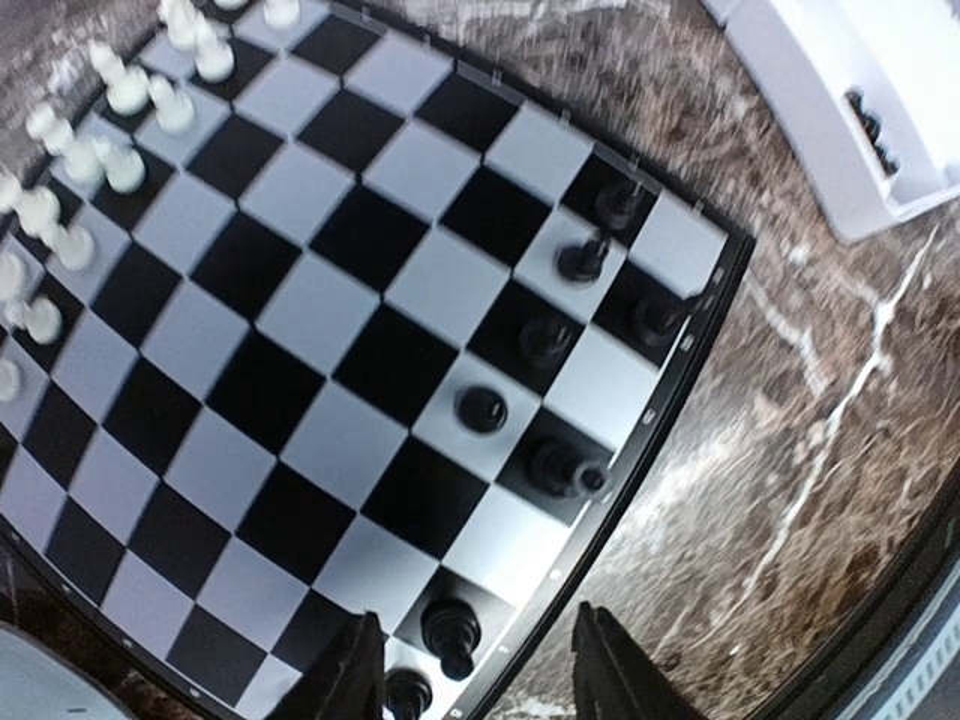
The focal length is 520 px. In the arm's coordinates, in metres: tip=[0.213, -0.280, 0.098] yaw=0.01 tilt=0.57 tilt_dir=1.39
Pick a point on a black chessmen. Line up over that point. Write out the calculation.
Black chessmen: pixel (588, 476)
Where the gripper would land: (452, 556)
Gap right in the picture: about 0.034 m
Gap up in the picture: about 0.029 m
Picture right, in the arm's axes = (cos(yaw), sin(yaw)) = (cos(0.01), sin(0.01)) = (1.000, 0.010)
Picture up, in the arm's axes = (-sin(yaw), cos(yaw)) = (-0.010, 1.000)
Move = gap right * picture right + gap up * picture up = 0.034 * (1.000, 0.010) + 0.029 * (-0.010, 1.000) = (0.034, 0.029) m
New position = tip + move = (0.213, -0.280) + (0.034, 0.029) = (0.247, -0.251) m
Length of the move = sqrt(0.034^2 + 0.029^2) = 0.045 m
Lined up to begin with (within 0.02 m)? 0.045 >= 0.02, so no
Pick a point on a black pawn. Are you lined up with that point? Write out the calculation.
Black pawn: pixel (447, 621)
Where the gripper would land: (452, 556)
Gap right in the picture: about -0.002 m
Gap up in the picture: about -0.023 m
Picture right, in the arm's axes = (cos(yaw), sin(yaw)) = (cos(0.01), sin(0.01)) = (1.000, 0.010)
Picture up, in the arm's axes = (-sin(yaw), cos(yaw)) = (-0.010, 1.000)
Move = gap right * picture right + gap up * picture up = -0.002 * (1.000, 0.010) + (-0.023) * (-0.010, 1.000) = (-0.002, -0.023) m
New position = tip + move = (0.213, -0.280) + (-0.002, -0.023) = (0.211, -0.303) m
Length of the move = sqrt((-0.002)^2 + (-0.023)^2) = 0.023 m
Lined up (within 0.02 m)? 0.023 >= 0.02, so no
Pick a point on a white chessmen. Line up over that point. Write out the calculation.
White chessmen: pixel (174, 105)
Where the gripper would land: (452, 556)
Gap right in the picture: about -0.109 m
Gap up in the picture: about 0.165 m
Picture right, in the arm's axes = (cos(yaw), sin(yaw)) = (cos(0.01), sin(0.01)) = (1.000, 0.010)
Picture up, in the arm's axes = (-sin(yaw), cos(yaw)) = (-0.010, 1.000)
Move = gap right * picture right + gap up * picture up = -0.109 * (1.000, 0.010) + 0.165 * (-0.010, 1.000) = (-0.111, 0.164) m
New position = tip + move = (0.213, -0.280) + (-0.111, 0.164) = (0.102, -0.116) m
Length of the move = sqrt((-0.111)^2 + 0.164^2) = 0.198 m
Lined up to begin with (within 0.02 m)? 0.198 >= 0.02, so no
